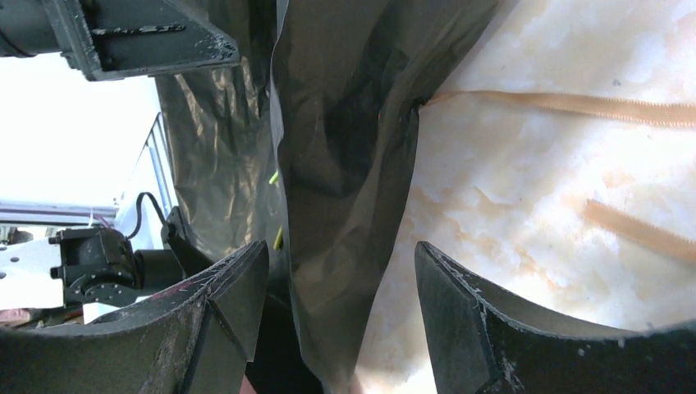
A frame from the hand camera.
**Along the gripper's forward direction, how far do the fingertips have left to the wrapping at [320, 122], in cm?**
5.4 cm

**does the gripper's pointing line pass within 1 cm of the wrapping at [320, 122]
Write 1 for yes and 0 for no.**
0

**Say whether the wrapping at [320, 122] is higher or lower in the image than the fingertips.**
higher

